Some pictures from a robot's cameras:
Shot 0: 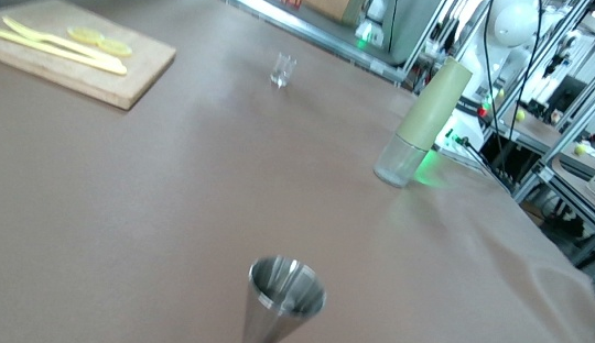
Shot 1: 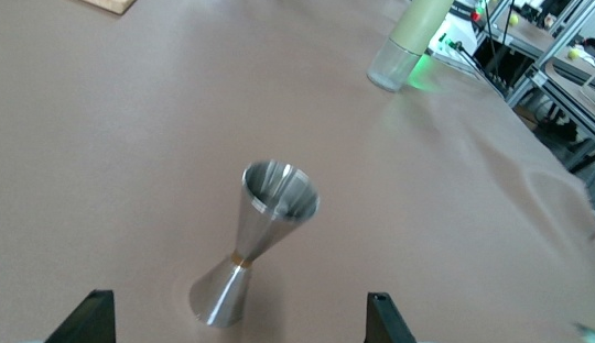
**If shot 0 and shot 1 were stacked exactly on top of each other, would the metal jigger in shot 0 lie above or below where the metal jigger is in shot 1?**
below

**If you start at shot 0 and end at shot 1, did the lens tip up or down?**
down

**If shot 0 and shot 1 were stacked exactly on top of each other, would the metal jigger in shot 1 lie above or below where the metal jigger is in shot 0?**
above

